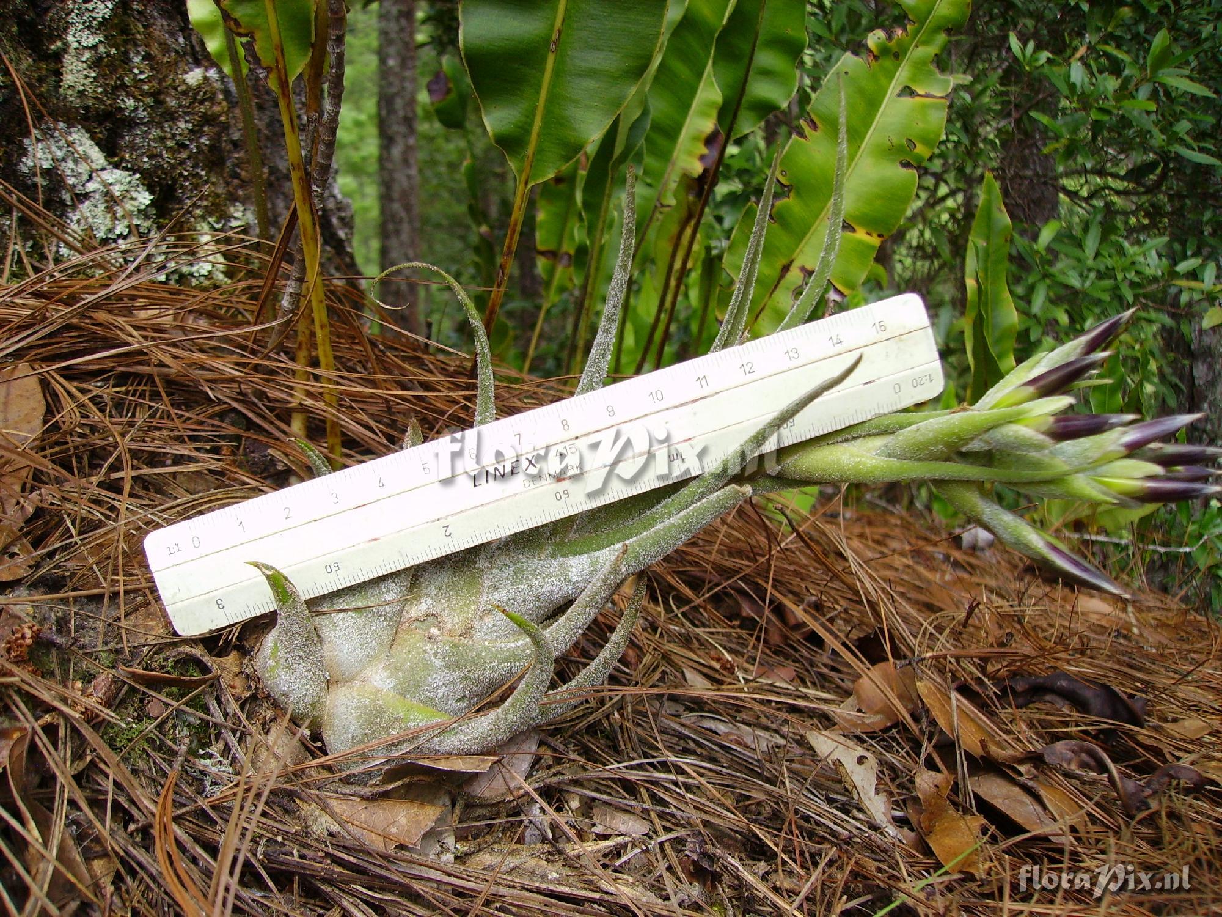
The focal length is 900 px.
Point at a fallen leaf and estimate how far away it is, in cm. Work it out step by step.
Location: (1117, 779)
Edge pixels: (1040, 752), (1203, 787)
Size in pixels = √((1203 − 1040)² + (787 − 752)²) = 167 px
Actual size ≈ 3.8 cm
Depth = focal length × actual size / size in pixels = 900 × 3.8 / 167 = 20.5 cm
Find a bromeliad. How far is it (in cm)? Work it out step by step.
Location: (596, 552)
Edge pixels: (266, 677), (1183, 420)
Size in pixels = √((1183 − 266)² + (677 − 420)²) = 952 px
Actual size ≈ 19.5 cm
Depth = focal length × actual size / size in pixels = 900 × 19.5 / 952 = 18.4 cm
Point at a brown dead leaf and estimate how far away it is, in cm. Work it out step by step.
Location: (1076, 697)
Edge pixels: (998, 682), (1144, 710)
Size in pixels = √((1144 − 998)² + (710 − 682)²) = 149 px
Actual size ≈ 3.8 cm
Depth = focal length × actual size / size in pixels = 900 × 3.8 / 149 = 23.0 cm
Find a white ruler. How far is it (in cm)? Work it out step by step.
Location: (541, 464)
Edge pixels: (156, 581), (932, 336)
Size in pixels = √((932 − 156)² + (581 − 336)²) = 814 px
Actual size ≈ 17.7 cm
Depth = focal length × actual size / size in pixels = 900 × 17.7 / 814 = 19.6 cm
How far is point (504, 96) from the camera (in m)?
0.229
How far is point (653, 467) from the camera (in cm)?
19.5
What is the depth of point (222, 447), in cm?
23.4
